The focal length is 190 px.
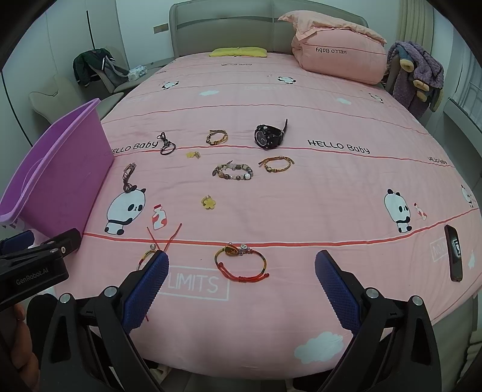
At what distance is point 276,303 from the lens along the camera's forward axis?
227 mm

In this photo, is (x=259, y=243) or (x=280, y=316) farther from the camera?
(x=259, y=243)

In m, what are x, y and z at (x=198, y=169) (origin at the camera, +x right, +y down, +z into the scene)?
(-0.092, -0.078, 0.379)

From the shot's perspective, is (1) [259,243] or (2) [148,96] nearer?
(1) [259,243]

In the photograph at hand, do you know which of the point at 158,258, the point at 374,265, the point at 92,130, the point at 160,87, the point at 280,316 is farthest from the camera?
the point at 160,87

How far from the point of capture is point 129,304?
2.43 inches

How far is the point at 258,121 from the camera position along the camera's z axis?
49.1 centimetres

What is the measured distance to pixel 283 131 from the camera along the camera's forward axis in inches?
16.65

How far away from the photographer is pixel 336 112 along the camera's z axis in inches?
21.83

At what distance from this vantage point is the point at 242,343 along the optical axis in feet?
0.645

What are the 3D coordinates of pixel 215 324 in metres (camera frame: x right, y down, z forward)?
(-0.037, 0.160, 0.212)

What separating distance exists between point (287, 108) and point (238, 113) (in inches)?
6.79

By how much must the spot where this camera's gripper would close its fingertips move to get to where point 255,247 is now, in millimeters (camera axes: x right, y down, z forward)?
(18, 27, 146)

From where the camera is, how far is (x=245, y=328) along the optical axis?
208mm

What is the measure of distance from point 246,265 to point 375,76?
141.3 centimetres

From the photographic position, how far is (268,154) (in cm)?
40.4

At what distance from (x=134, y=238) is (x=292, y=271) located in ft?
0.881

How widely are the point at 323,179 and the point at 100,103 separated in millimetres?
1439

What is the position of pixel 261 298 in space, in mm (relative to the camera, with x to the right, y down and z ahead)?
(27, 127, 232)

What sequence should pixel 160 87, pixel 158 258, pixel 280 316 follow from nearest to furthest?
pixel 158 258 → pixel 280 316 → pixel 160 87

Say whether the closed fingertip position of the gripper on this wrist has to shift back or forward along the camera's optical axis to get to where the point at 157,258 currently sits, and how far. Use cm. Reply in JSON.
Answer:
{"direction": "back", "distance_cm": 2.9}

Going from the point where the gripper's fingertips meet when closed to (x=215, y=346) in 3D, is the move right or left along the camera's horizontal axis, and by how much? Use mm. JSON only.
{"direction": "left", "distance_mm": 37}

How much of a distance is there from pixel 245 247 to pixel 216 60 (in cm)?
135.4

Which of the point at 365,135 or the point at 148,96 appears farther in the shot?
the point at 148,96

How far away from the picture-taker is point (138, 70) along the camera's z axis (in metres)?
0.980

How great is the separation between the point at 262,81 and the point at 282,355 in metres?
0.957

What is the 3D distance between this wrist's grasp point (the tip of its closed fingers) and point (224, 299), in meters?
0.141
